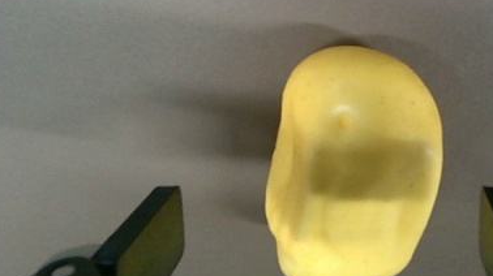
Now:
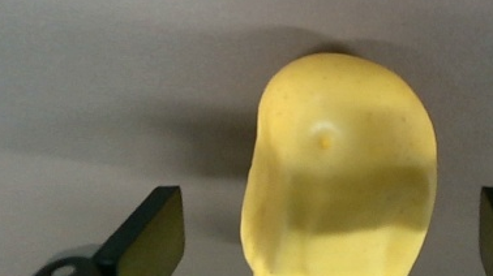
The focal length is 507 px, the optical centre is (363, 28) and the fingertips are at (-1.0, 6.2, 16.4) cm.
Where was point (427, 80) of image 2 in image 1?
[433, 71]
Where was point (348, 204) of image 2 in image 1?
[364, 176]
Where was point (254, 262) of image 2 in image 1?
[280, 230]
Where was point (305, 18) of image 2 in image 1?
[324, 15]
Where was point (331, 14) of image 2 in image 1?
[347, 12]
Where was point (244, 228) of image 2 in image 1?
[269, 200]
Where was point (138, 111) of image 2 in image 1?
[161, 97]
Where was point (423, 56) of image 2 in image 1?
[429, 50]
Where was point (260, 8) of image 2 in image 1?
[282, 6]
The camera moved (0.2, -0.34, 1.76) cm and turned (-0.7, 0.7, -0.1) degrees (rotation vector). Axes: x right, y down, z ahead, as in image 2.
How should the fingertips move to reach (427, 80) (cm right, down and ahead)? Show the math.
In image 1: (433, 71)
Lens distortion: small
Without the rotation = (433, 71) rotated by (0.7, -0.7, 0.1) degrees = (427, 65)
Parallax in y = 65 - 80 = -15 px
Pixels from centre = 65 - 28 = 37 px
Depth = (focal length * move down - pixels from centre * move ahead) / parallax = (507 * (-0.34) - 37 * 1.76) / (-15) = (-172.38 - 65.12) / (-15) = -237.5 / (-15) = 15.8 cm
Right of the camera = (x - centre x) * depth / focal length = (427 - 363) * 15.8 / 507 = 2.0 cm
Down from the camera = (y - centre y) * depth / focal length = (80 - 28) * 15.8 / 507 = 1.6 cm
From the fingertips = (right, down, depth) - fingertips = (2.0, 1.6, 15.8) - (-1.0, 6.2, 16.4) = (3.0, -4.6, -0.6) cm
Would the fingertips close on that exact spot? no
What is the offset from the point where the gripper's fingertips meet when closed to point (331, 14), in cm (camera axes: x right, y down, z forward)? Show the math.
In image 1: (347, 12)
Lens distortion: small, but the point shifts too little to triangulate reliably
Depth ~ 15.4 cm
Right of the camera = (x - centre x) * depth / focal length = (331 - 363) * 15.4 / 507 = -1.0 cm
Down from the camera = (y - centre y) * depth / focal length = (14 - 28) * 15.4 / 507 = -0.4 cm
From the fingertips = (right, down, depth) - fingertips = (-1.0, -0.4, 15.4) - (-1.0, 6.2, 16.4) = (0.0, -6.6, -1.0) cm
Would the fingertips close on that exact spot? no
